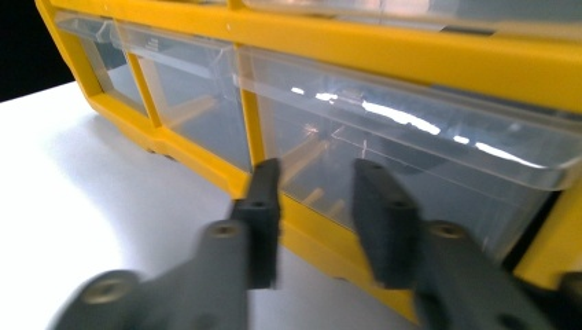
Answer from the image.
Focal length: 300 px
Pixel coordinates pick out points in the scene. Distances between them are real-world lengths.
- Work out how far the spot at pixel (95, 208) is from the spot at pixel (195, 136).
- Roughly 0.084 meters.
- How far off is the spot at pixel (95, 208) from whoever took this picture?
- Roughly 0.205 meters.
- the spot at pixel (231, 125) further than 0.3 meters from cam
Write 1 for yes and 0 for no.
- 0
- What depth would a depth sensor at the camera report for the spot at pixel (94, 24)?
- Roughly 0.206 meters.
- When you look at this photo, can you tell me which of the two, the spot at pixel (54, 215) or the spot at pixel (29, 179), is positioned farther away from the camera that took it?
- The spot at pixel (29, 179).
- is the spot at pixel (471, 51) nearer to camera compared to the spot at pixel (195, 136)
Write 1 for yes and 0 for no.
- 1
- Any idea how far the spot at pixel (54, 215) is from the spot at pixel (94, 24)?
- Roughly 0.135 meters.
